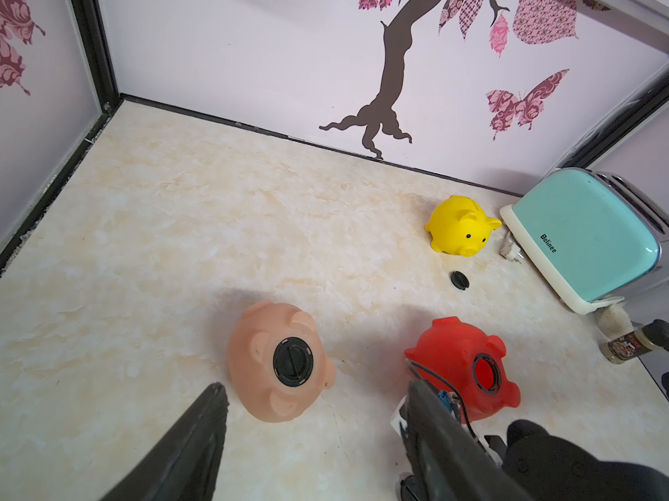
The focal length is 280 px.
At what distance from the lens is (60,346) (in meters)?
0.293

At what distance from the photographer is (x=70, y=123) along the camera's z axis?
45.7cm

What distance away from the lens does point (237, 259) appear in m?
0.431

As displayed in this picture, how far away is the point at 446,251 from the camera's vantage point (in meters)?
0.594

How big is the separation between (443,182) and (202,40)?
2.114 ft

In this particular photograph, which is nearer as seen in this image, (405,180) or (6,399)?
(6,399)

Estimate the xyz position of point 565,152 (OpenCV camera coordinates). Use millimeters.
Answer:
(663, -267, 861)

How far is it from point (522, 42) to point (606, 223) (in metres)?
0.385

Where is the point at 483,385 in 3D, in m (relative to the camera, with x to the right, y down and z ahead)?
(0.179, 0.153, 0.362)

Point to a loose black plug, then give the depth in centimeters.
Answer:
[459,280], 57.6 centimeters

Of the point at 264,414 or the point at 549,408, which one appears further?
the point at 549,408

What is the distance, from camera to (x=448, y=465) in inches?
2.83

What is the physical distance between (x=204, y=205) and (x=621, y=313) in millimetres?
861

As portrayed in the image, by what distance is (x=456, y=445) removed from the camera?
0.071 meters

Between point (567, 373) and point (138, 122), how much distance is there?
0.913 meters

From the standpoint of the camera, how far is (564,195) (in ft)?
2.108

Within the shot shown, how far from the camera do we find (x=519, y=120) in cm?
75.8

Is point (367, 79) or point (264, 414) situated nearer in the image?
point (264, 414)
